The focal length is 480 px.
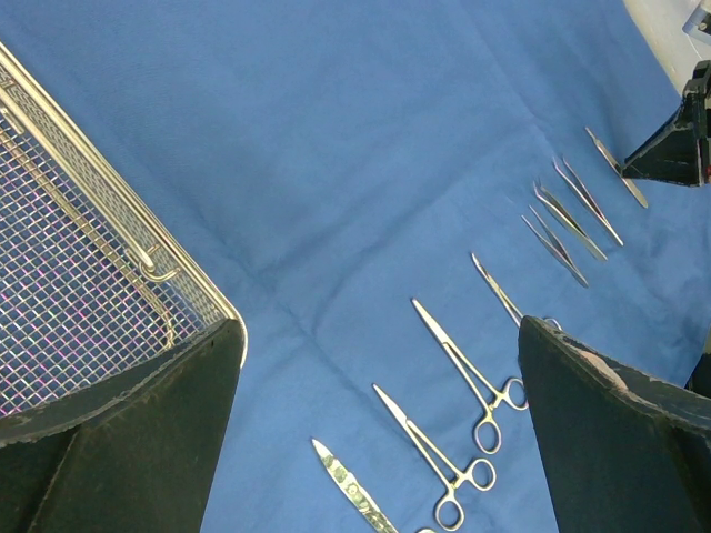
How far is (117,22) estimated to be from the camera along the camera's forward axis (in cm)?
30.8

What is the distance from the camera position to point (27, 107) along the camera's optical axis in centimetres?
22.0

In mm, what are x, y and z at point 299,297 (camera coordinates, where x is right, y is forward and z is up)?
(-38, 330, -21)

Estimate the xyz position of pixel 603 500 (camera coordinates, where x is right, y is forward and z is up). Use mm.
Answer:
(48, 89, -45)

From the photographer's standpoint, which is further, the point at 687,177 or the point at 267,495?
the point at 687,177

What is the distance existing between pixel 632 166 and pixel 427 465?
0.371 meters

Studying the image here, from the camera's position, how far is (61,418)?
7.9 cm

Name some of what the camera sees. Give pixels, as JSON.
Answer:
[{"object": "wire-mesh basket", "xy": [39, 222]}]

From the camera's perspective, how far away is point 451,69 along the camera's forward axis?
0.424m

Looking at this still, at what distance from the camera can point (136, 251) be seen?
0.233 meters

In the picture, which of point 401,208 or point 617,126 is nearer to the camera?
point 401,208

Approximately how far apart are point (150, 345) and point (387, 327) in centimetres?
15.9

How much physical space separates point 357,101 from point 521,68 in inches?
7.77

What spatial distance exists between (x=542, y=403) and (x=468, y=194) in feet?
1.006

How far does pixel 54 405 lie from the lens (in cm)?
8.8

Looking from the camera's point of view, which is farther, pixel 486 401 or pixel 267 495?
pixel 486 401

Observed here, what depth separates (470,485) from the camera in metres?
0.364

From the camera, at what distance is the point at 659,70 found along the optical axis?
22.89 inches
